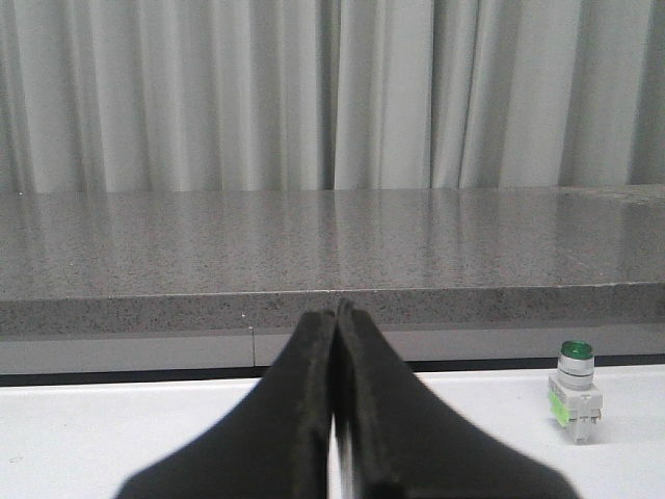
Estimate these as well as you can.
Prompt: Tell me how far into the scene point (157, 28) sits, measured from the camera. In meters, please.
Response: 1.042 m

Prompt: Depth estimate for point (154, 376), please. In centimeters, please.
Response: 54.3 cm

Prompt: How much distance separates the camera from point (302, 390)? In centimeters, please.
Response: 8.3 cm

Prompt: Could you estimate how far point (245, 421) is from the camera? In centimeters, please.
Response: 7.3 cm

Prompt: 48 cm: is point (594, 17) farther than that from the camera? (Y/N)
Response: Y

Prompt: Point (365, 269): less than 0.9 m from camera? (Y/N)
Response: Y

